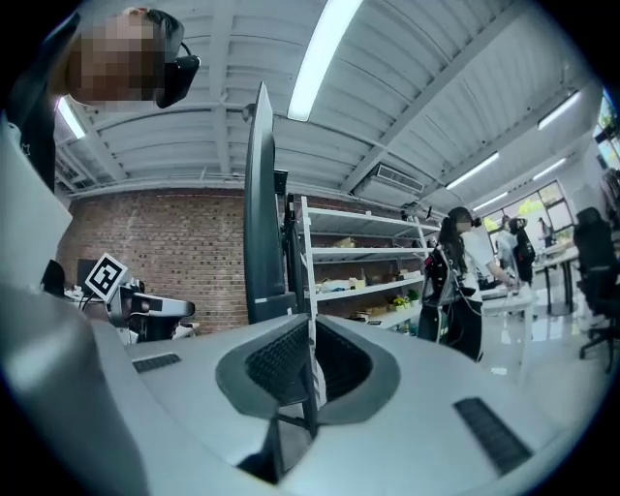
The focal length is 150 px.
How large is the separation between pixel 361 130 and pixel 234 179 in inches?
72.29

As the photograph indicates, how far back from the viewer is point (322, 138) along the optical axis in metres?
1.661

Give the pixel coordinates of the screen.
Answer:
[259,212]

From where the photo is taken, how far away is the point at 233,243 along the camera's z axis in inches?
67.43

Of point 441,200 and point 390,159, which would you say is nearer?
point 390,159

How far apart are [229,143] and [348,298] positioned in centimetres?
265.6

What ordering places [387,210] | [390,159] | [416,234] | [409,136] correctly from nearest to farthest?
[409,136] < [390,159] < [416,234] < [387,210]

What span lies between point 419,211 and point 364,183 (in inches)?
76.52

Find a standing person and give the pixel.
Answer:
[464, 280]

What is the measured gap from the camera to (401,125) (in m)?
1.308

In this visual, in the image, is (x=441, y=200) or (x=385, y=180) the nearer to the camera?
(x=385, y=180)

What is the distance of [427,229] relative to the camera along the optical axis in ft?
7.255

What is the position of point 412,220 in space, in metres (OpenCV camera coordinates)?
(1.692, -0.409, 2.153)

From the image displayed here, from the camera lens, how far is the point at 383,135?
5.214 feet

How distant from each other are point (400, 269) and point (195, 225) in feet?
11.097

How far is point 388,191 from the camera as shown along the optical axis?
7.741 ft

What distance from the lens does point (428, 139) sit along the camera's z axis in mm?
1524

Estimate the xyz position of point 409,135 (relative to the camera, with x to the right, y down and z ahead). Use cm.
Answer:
(137.1, -153.7, 153.1)

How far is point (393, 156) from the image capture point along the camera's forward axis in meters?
1.955
